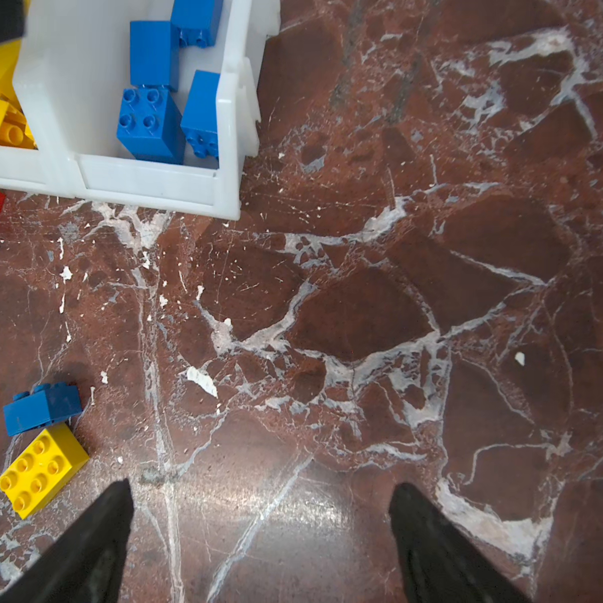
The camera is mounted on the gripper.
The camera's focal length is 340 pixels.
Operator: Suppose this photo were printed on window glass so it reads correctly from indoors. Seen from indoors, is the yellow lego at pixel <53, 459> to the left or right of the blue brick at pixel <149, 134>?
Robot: Left.
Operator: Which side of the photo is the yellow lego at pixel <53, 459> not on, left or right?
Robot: Right.
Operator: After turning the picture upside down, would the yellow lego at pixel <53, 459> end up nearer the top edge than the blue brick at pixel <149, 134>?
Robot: Yes.
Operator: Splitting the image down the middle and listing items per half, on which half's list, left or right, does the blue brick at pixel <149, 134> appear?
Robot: Left.
